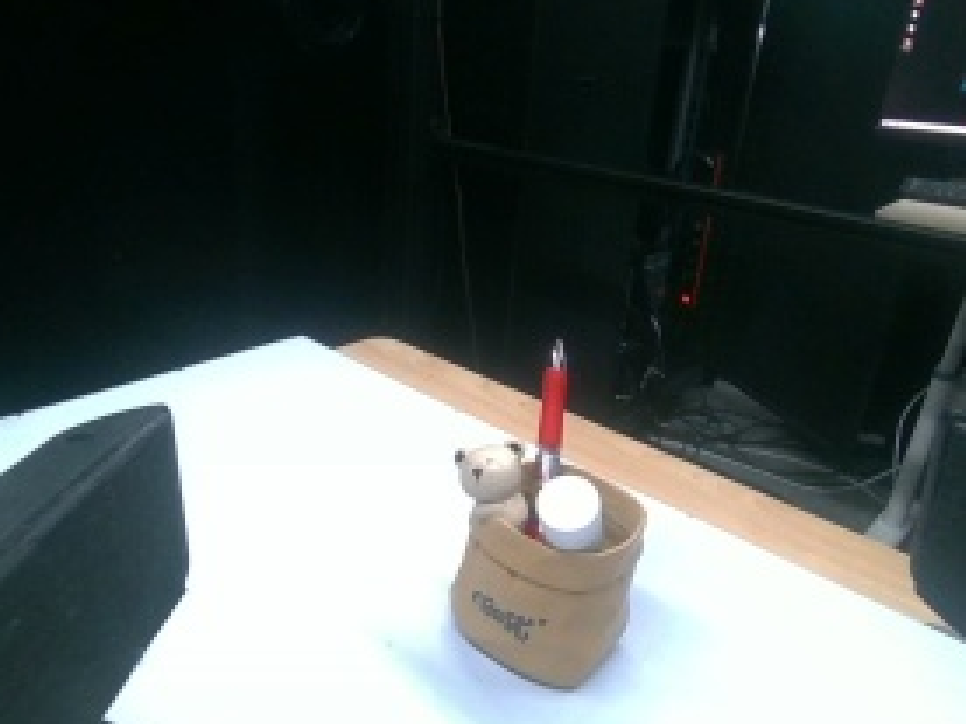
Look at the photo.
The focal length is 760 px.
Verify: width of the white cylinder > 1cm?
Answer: yes
